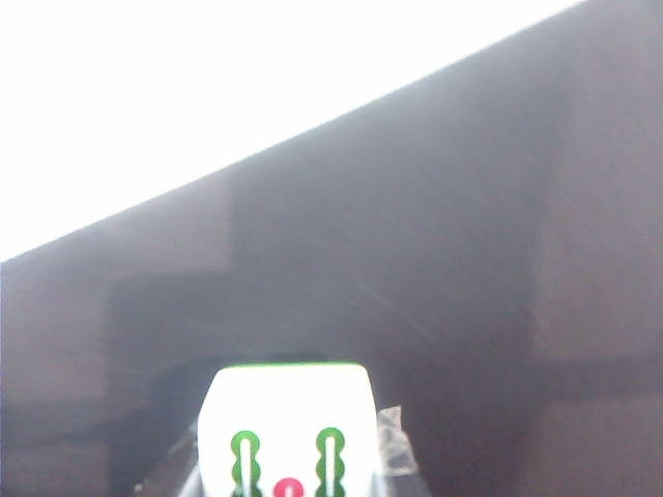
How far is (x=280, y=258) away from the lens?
0.116 meters

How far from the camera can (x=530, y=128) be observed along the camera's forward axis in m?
0.121

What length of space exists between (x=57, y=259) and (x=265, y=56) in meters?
0.068

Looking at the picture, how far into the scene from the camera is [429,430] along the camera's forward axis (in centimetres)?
12.5

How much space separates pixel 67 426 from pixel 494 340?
0.108 metres

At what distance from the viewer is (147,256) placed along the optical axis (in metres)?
0.113

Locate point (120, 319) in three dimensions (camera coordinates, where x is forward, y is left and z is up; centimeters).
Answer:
(11.3, 5.2, -1.7)

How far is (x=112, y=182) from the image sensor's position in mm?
112

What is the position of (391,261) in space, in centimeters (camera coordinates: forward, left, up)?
(12.0, -1.3, -0.3)

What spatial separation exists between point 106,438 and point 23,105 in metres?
0.081

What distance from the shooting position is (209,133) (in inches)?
4.47

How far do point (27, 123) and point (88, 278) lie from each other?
0.125ft

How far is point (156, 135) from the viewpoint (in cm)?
11.2

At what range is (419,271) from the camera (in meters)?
0.121

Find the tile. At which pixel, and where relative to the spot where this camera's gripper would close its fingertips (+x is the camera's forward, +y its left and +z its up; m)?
(289,431), offset (-0.008, 0.000, 0.004)
